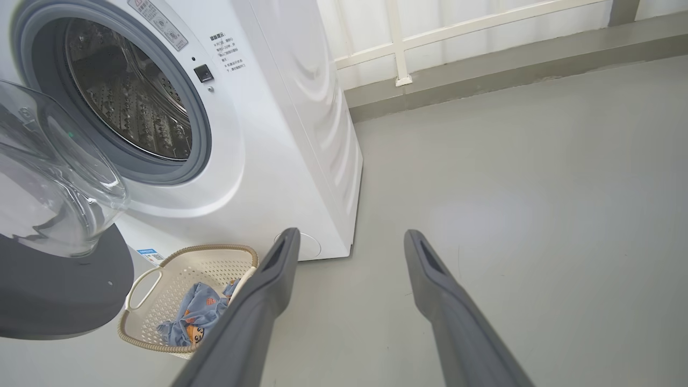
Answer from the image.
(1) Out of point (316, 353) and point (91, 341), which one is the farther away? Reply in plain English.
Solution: Point (91, 341) is more distant.
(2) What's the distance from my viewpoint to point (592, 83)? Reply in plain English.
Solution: About 0.874 m from the camera.
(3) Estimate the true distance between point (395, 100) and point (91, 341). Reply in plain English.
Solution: ~1.246 m
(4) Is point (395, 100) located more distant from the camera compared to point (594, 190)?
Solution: Yes.
